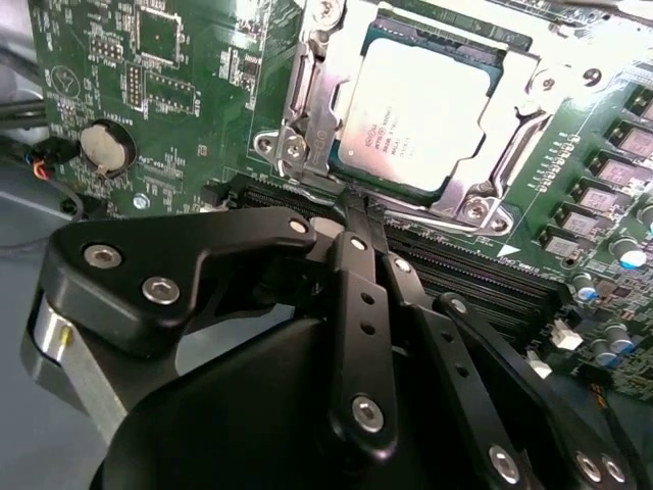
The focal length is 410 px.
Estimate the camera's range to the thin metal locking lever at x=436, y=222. It's 6.1 inches away.
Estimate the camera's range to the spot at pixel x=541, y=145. It's 5.3 inches away.
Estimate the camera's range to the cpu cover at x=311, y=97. It's 5.4 inches away.
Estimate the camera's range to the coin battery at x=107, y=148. It's 6.5 inches away.
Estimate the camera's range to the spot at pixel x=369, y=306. It's 3.5 inches away.
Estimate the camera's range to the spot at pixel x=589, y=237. It's 5.8 inches away.
